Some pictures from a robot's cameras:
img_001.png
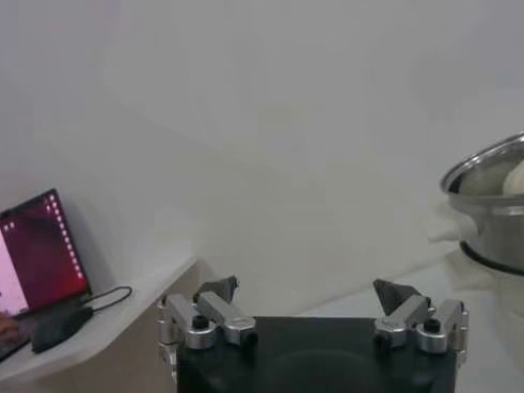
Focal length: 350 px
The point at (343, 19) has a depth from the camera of 65.3 centimetres.
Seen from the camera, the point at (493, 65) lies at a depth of 60.6 centimetres.
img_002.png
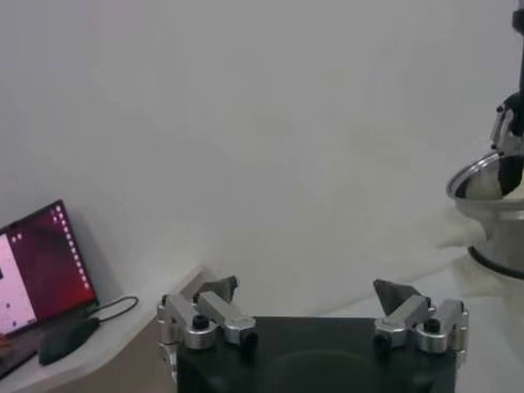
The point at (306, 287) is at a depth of 73.0 centimetres.
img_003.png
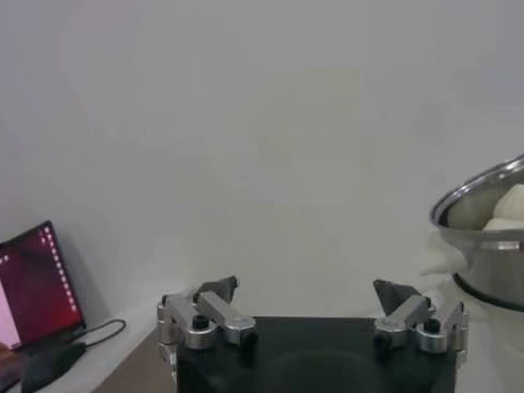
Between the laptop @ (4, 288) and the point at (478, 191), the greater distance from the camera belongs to the laptop @ (4, 288).
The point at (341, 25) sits 66.9 centimetres from the camera.
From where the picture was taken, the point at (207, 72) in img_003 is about 73.1 centimetres away.
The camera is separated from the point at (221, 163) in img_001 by 74.0 centimetres.
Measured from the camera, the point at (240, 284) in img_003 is 75.0 centimetres away.
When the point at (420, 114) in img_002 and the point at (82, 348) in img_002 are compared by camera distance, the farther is the point at (420, 114) in img_002.
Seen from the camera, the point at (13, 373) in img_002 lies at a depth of 55.3 centimetres.
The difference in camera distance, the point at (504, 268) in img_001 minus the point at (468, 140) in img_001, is -33.7 centimetres.
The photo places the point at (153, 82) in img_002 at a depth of 75.6 centimetres.
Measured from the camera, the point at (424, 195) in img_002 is 65.6 centimetres away.
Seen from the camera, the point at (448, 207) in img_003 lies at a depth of 42.5 centimetres.
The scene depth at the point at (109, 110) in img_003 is 78.3 centimetres.
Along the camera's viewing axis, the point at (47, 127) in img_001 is 81.7 centimetres out.
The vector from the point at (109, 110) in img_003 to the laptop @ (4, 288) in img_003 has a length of 46.6 centimetres.
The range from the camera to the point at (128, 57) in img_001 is 75.6 centimetres.
